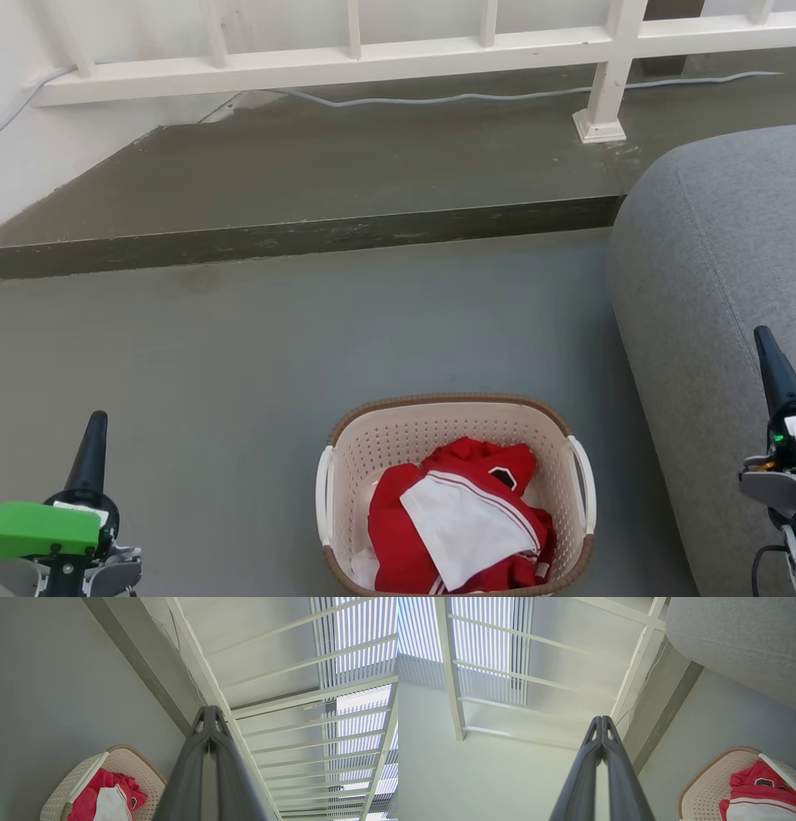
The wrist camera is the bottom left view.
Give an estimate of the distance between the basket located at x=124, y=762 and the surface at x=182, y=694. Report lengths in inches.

19

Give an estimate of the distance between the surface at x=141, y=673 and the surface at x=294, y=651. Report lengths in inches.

33

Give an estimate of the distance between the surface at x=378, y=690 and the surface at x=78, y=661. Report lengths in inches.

53

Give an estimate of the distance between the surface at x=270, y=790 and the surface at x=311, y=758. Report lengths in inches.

20

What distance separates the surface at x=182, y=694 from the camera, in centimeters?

89

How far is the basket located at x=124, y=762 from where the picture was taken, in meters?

0.47

